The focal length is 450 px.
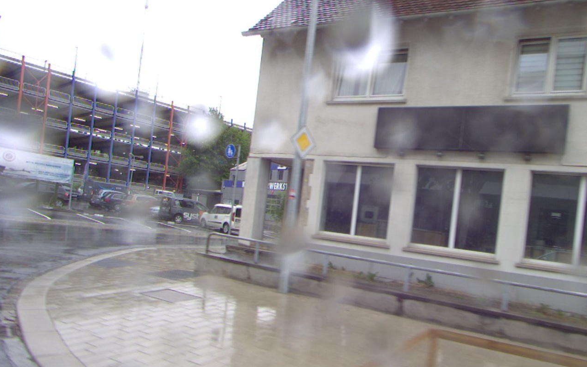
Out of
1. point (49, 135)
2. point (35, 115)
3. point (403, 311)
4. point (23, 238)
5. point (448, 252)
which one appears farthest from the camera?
point (49, 135)

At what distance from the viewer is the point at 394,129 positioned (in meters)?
11.4

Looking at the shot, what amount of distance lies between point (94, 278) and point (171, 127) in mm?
63939

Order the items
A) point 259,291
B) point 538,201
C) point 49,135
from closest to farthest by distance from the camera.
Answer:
1. point 259,291
2. point 538,201
3. point 49,135

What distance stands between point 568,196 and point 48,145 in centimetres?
7647

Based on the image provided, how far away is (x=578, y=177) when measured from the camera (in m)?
9.10

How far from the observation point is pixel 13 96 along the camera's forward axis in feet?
190

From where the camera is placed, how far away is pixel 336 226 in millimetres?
16017

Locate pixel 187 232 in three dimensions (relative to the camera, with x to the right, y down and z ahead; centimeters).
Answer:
(-625, 282, 2789)

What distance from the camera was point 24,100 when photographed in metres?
59.9

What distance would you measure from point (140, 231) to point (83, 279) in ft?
53.6

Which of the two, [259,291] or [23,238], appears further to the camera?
[23,238]

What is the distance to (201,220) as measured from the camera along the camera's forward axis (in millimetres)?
32472

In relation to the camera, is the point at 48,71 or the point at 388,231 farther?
the point at 48,71

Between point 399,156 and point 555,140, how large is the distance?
11.8 feet

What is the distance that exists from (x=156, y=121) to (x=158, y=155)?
5.53m

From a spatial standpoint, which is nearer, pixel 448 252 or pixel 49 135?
pixel 448 252

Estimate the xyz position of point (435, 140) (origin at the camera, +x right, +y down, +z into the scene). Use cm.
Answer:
(343, -100, 1071)

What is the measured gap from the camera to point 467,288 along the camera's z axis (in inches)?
393

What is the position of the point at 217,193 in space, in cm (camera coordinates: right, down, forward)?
(-1063, 154, 6732)

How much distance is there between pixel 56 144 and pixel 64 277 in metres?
70.1

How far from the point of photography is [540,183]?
9534 millimetres

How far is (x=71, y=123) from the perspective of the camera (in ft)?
236
